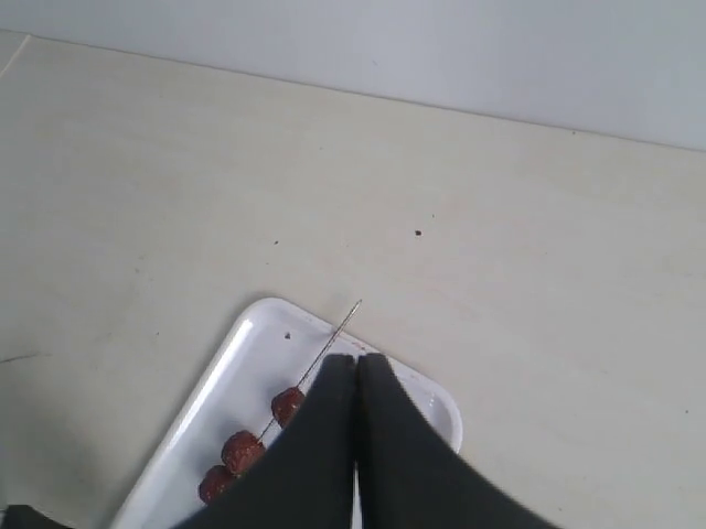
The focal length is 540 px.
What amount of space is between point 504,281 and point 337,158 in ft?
0.60

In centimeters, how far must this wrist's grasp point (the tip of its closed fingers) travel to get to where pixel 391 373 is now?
1.8

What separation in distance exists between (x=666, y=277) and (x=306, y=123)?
12.39 inches

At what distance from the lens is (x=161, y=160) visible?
55.6 cm

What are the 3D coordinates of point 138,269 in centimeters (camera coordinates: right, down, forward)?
(-19.6, 2.5, 50.4)

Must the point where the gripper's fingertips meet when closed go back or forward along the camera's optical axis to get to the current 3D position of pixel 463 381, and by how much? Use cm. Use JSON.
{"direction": "forward", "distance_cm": 23.7}

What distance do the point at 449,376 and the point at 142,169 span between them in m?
0.38

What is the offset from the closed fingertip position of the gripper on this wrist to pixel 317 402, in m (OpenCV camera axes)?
(-0.007, -0.006, -0.027)

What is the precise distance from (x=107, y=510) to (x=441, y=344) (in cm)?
28.0

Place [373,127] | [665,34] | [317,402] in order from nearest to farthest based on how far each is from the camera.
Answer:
[317,402]
[665,34]
[373,127]

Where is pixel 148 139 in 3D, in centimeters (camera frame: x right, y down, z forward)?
(-21.5, -10.9, 57.9)

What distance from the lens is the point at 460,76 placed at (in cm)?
40.2

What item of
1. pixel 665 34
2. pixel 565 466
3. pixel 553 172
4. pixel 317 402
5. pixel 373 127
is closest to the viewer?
pixel 317 402

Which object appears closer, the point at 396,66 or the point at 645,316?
the point at 645,316

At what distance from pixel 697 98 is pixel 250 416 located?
35.3 cm

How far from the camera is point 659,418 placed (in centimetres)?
30.9

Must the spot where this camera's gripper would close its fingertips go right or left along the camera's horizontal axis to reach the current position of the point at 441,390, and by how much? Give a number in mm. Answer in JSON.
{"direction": "right", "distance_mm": 57}

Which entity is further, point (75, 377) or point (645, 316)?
point (75, 377)

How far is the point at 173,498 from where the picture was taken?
39.3cm

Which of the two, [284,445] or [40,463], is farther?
[40,463]

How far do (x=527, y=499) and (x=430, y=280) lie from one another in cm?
15.1

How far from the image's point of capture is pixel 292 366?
15.71 inches

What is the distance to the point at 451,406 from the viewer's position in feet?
1.15

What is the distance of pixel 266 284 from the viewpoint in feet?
1.45

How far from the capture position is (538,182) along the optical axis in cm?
39.6

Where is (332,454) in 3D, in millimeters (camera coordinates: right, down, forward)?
(-3, 30, 78)

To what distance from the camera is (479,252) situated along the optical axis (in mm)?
390
